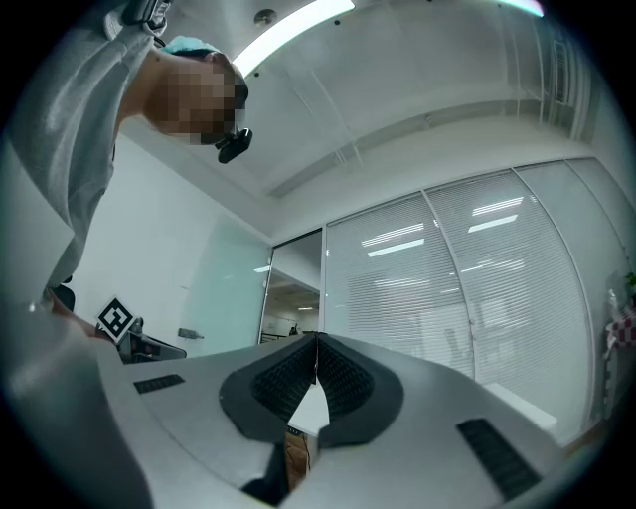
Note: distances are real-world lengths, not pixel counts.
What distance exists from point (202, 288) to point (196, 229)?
622 mm

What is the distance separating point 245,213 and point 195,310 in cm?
153.5

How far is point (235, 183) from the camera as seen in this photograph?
6.736 ft

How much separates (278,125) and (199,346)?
2.79 metres

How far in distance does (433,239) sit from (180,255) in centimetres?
223.5

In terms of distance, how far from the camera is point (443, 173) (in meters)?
1.16

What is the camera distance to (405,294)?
3.244ft

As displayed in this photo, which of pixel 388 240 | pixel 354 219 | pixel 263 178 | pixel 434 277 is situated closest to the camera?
pixel 434 277

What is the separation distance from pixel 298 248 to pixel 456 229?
6.505ft

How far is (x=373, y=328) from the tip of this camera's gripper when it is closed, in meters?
1.10

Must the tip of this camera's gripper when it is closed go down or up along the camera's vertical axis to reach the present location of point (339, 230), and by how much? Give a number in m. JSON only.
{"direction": "up", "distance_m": 0.351}

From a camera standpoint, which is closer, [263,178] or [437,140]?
[437,140]

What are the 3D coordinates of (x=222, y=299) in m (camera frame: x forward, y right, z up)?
(1.396, -1.011, -0.447)

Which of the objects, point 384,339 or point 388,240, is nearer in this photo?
point 384,339

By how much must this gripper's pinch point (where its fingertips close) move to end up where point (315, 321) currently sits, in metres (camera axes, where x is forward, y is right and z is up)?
(4.446, -0.080, -1.989)

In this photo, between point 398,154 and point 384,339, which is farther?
point 398,154

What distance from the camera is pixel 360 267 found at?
4.237ft

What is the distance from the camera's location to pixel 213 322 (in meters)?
1.26

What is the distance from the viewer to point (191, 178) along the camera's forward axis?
1495 mm

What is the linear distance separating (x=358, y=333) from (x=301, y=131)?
8.216 ft

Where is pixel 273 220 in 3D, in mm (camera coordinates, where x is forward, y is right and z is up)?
(2564, -788, 657)

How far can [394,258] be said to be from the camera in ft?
3.78

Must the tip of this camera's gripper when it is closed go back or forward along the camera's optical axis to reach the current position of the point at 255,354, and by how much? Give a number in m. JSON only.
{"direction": "back", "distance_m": 0.034}

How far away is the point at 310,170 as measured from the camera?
2297 mm

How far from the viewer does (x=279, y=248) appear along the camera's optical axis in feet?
7.17

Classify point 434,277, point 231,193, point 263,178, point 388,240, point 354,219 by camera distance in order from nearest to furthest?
1. point 434,277
2. point 388,240
3. point 354,219
4. point 231,193
5. point 263,178

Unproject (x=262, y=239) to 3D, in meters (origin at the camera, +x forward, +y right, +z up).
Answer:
(2.071, -0.793, 0.260)
